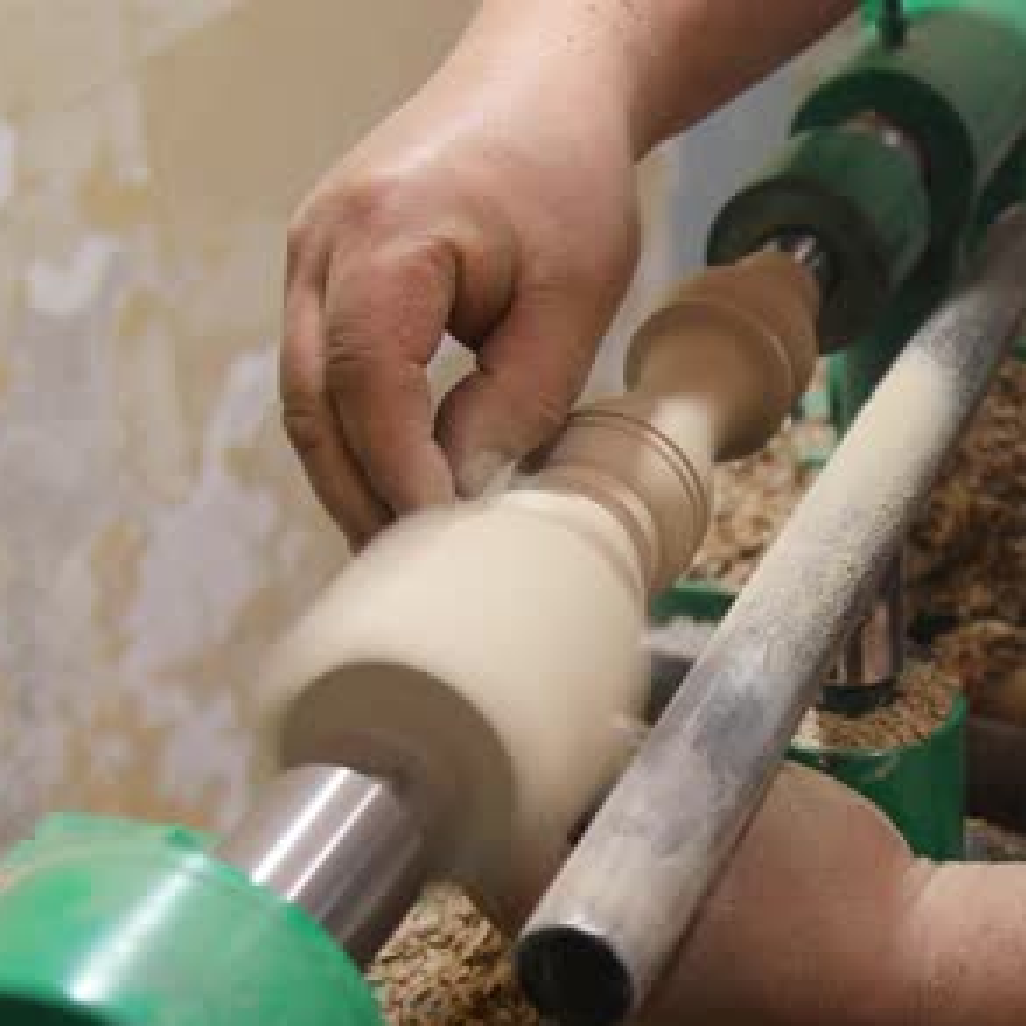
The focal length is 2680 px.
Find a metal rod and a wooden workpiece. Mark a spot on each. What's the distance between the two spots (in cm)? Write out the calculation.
Metal rod: pixel (768, 660), depth ~ 78.2 cm
Wooden workpiece: pixel (541, 597), depth ~ 72.2 cm
Offset in the image plane ~ 6.5 cm
Depth offset = 78.2 - 72.2 = 6.0 cm
Total distance = sqrt(offset in the image plane**2 + depth offset**2) = sqrt(6.5**2 + 6.0**2) = 8.8 cm
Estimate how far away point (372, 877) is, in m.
0.686
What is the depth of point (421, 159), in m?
0.857
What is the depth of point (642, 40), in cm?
94.4
